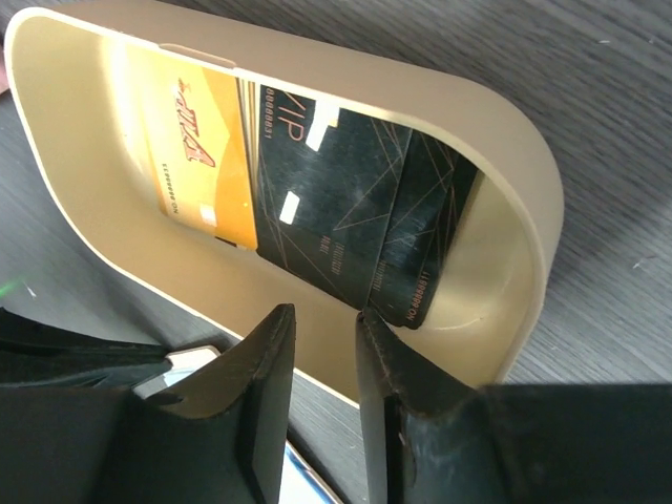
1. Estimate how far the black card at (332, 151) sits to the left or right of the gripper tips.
3 millimeters right
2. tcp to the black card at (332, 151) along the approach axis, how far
around 38 millimeters
